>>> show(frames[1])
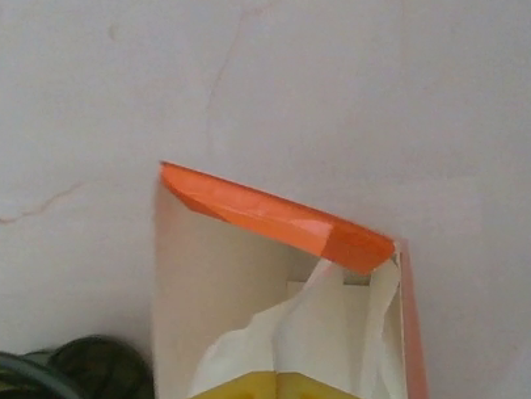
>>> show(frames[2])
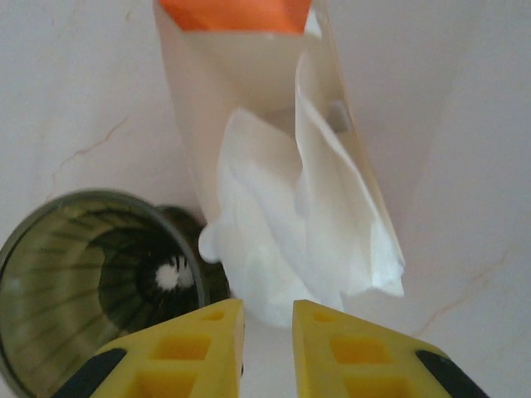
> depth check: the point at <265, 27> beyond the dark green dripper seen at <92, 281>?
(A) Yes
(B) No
(B) No
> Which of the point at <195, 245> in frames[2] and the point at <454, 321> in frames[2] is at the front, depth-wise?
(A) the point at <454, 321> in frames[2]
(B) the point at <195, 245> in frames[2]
(B) the point at <195, 245> in frames[2]
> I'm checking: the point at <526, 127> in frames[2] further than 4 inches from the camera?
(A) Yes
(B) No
(A) Yes
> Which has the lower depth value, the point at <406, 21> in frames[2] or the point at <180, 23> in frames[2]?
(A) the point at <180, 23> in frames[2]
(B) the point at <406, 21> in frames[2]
(A) the point at <180, 23> in frames[2]
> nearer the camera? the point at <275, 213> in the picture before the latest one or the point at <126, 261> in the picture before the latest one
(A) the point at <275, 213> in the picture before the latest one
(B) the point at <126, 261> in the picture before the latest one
(A) the point at <275, 213> in the picture before the latest one
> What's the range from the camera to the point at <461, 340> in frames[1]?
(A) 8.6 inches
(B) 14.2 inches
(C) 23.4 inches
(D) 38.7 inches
(A) 8.6 inches
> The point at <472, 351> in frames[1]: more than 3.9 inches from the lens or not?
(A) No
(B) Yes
(B) Yes
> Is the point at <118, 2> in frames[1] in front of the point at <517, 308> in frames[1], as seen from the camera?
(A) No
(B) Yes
(A) No
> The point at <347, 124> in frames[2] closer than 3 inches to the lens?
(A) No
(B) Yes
(A) No
